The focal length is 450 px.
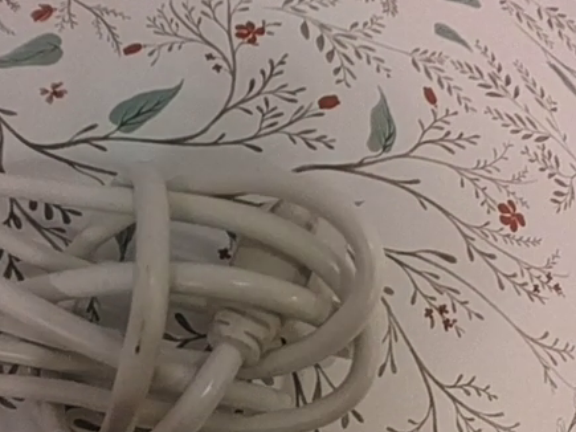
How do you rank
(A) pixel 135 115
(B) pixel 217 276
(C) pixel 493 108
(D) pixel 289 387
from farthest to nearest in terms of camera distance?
(C) pixel 493 108
(A) pixel 135 115
(D) pixel 289 387
(B) pixel 217 276

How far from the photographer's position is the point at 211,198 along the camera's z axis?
0.10 metres

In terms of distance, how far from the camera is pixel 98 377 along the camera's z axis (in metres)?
0.12

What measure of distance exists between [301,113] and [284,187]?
0.08 metres

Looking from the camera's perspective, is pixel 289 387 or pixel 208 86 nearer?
pixel 289 387

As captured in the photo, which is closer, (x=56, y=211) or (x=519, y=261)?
(x=56, y=211)

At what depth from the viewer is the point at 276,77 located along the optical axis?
18.1 cm

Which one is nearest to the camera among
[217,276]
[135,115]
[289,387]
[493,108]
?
[217,276]

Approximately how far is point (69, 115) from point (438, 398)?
0.17 metres

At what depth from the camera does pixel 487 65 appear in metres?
0.21

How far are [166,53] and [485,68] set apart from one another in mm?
157

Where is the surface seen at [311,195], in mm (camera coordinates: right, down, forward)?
(5, -4, 98)

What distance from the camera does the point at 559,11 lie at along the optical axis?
25.3 centimetres

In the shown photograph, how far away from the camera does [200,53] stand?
17.9 cm

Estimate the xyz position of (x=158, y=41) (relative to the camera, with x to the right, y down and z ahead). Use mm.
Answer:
(-54, -75, 177)

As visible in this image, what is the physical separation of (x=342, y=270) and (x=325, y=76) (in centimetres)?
11.3

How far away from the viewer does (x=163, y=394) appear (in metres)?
0.09

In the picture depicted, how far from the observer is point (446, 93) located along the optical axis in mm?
198

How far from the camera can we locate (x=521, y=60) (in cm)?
22.1

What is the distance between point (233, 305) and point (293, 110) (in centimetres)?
10.2

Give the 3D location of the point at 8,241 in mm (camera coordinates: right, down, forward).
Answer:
(-86, 8, 120)

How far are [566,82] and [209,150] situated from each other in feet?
0.69
